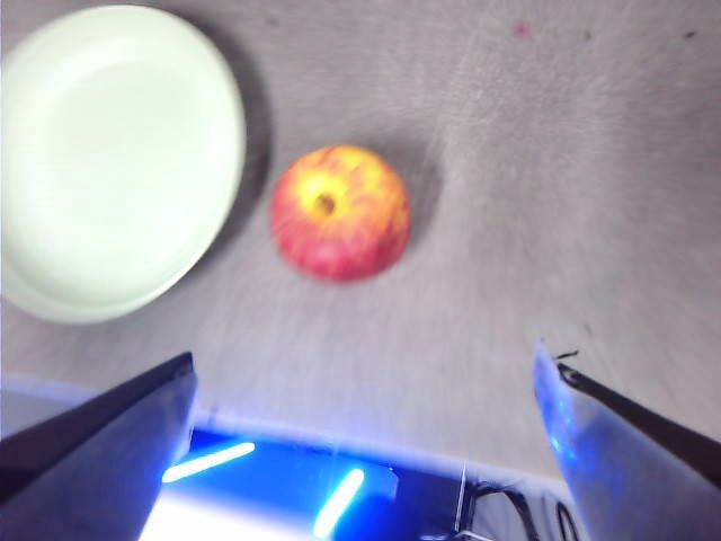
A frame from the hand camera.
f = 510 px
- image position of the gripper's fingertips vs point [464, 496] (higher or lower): Higher
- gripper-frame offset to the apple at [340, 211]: 1.4 centimeters left, 0.8 centimeters up, 12.9 centimeters forward
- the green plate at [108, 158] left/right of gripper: Left
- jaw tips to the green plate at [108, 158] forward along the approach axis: 24.1 centimeters
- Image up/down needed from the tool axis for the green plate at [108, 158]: Up
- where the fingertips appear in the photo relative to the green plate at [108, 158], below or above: Below
